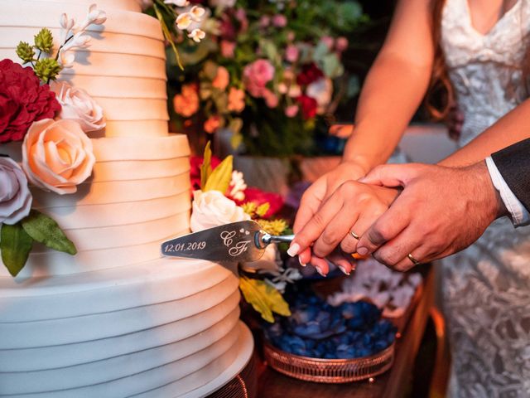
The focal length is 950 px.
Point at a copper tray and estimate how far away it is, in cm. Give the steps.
Pixel: (328, 366)
Opposite edges: (268, 364), (389, 367)
Size in the image = √((389 − 268)² + (367 − 364)²) = 121 px
Actual size ≈ 17.4 cm
Depth = focal length × actual size ÷ size in the image = 950 × 17.4 ÷ 121 = 136.6 cm
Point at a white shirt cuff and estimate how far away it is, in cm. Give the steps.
Pixel: (508, 196)
Opposite edges: (486, 158), (525, 225)
Size in the image = √((525 − 486)² + (225 − 158)²) = 78 px
Actual size ≈ 9.4 cm
Depth = focal length × actual size ÷ size in the image = 950 × 9.4 ÷ 78 = 114.5 cm
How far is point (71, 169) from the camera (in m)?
1.08
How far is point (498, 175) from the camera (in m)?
1.15
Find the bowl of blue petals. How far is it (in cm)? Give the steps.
Pixel: (330, 342)
Opposite edges: (266, 340), (393, 343)
Size in the image = √((393 − 266)² + (343 − 340)²) = 127 px
Actual size ≈ 18.6 cm
Depth = focal length × actual size ÷ size in the image = 950 × 18.6 ÷ 127 = 139.1 cm
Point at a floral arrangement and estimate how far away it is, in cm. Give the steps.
Pixel: (235, 207)
Opposite edges: (205, 149), (288, 315)
Size in the image = √((288 − 205)² + (315 − 149)²) = 186 px
Actual size ≈ 25.9 cm
Depth = focal length × actual size ÷ size in the image = 950 × 25.9 ÷ 186 = 132.3 cm
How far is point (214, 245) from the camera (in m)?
1.20
